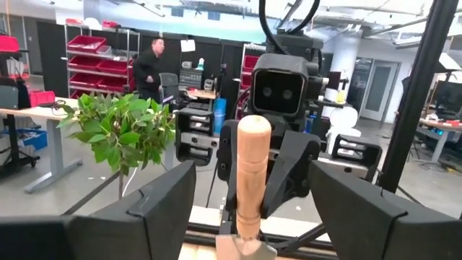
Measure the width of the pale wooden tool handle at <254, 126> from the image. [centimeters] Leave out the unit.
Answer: 1.5
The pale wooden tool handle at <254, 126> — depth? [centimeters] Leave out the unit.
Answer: 11.2
